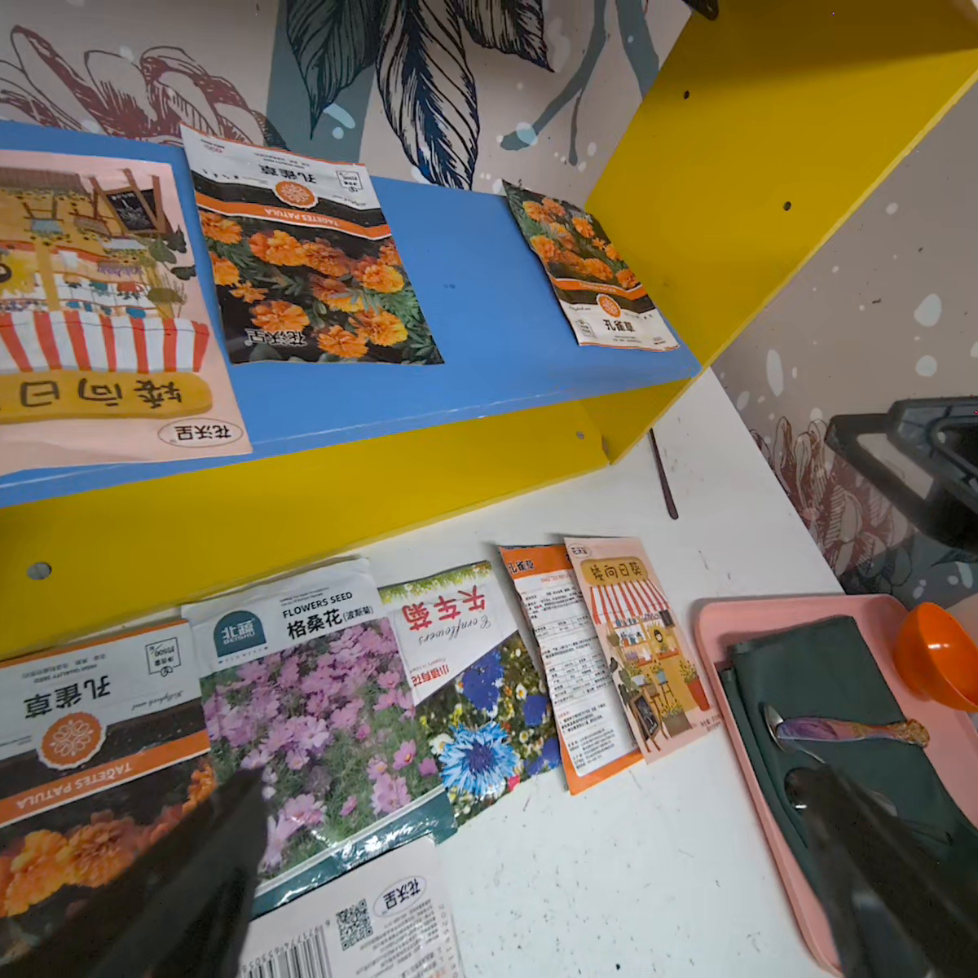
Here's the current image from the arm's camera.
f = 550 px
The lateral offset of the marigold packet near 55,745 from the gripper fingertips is nine inches to the left.
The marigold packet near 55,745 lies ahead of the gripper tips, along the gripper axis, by five inches.
